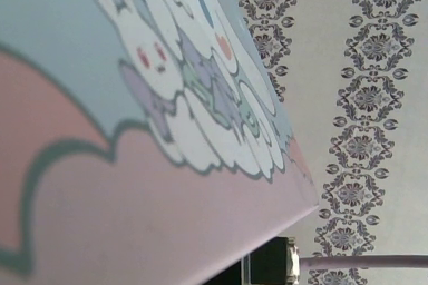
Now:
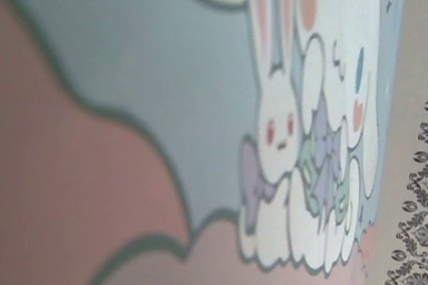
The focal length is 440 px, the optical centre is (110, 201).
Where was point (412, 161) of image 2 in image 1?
[341, 78]
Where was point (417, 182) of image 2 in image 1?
[345, 97]
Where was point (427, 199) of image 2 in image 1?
[355, 113]
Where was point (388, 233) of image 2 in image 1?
[322, 148]
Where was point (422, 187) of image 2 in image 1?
[350, 102]
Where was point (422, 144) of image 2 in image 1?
[349, 59]
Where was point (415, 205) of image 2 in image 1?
[344, 120]
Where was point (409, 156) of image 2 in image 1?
[337, 73]
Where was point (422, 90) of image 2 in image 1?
[346, 6]
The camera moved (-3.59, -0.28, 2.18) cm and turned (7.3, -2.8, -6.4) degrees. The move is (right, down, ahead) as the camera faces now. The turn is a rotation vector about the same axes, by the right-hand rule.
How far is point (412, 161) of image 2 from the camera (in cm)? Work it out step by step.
In image 1: (341, 78)
Lens distortion: too large to triangulate
Depth by eye ≈ 51.4 cm
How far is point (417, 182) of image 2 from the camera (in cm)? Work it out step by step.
In image 1: (345, 97)
Lens distortion: too large to triangulate
Depth by eye ≈ 51.2 cm
